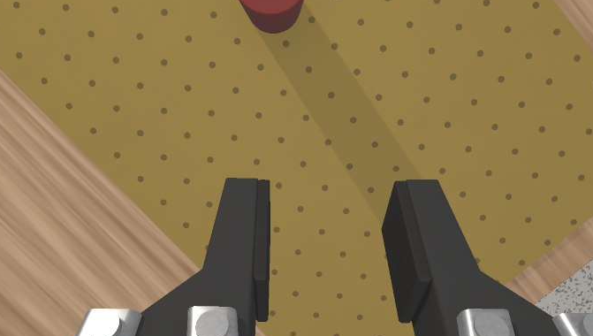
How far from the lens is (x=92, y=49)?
244 millimetres

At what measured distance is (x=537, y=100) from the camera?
10.21 inches

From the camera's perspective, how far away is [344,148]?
0.261m

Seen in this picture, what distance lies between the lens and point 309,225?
0.888 ft

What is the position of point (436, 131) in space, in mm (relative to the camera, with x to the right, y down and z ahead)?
(81, -22, 261)

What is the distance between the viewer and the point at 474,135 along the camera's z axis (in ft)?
0.861

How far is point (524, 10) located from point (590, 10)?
3.8 centimetres

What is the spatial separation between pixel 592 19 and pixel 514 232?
0.130m

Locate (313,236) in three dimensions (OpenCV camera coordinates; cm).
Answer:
(1.0, 4.2, 27.2)

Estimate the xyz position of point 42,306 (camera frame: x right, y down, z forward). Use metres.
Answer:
(-0.161, 0.088, 0.279)

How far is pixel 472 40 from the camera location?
25.1cm

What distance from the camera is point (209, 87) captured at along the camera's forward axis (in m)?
0.251

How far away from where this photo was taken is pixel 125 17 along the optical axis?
0.792 feet

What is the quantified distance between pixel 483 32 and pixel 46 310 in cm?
31.4

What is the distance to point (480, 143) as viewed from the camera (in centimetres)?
26.4
